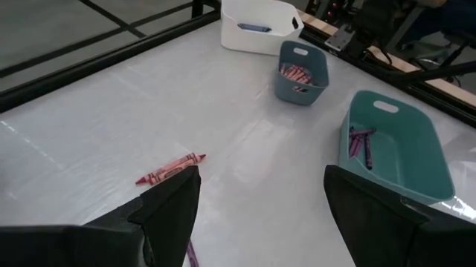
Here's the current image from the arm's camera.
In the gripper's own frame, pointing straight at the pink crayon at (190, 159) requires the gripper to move down.
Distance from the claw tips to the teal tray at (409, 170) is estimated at 44.0 cm.
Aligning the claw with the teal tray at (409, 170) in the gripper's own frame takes 29.5 cm to the right and 15.2 cm down.
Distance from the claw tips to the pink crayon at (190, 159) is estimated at 28.2 cm.
